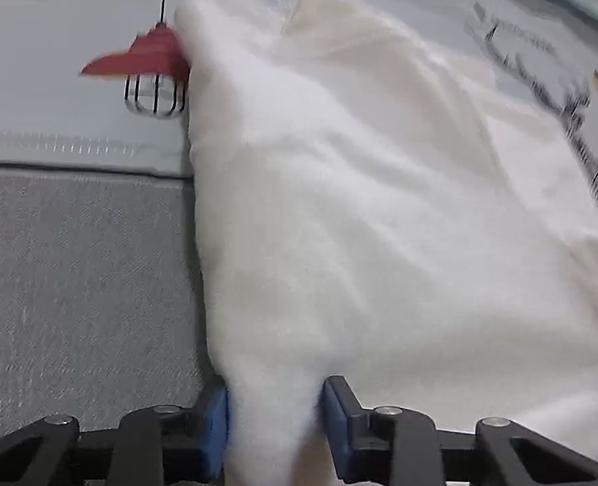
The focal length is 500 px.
[request] Need the closer of the point at <427, 471> and the point at <476, 357> to the camera.
[reply] point at <427, 471>
[request] How far is the point at <28, 301> from where the picture was taken, in mm? Digits only.
[reply] 168
[request] Depth to the point at <573, 330>, please. I need it in mm. Digits only.
[reply] 203
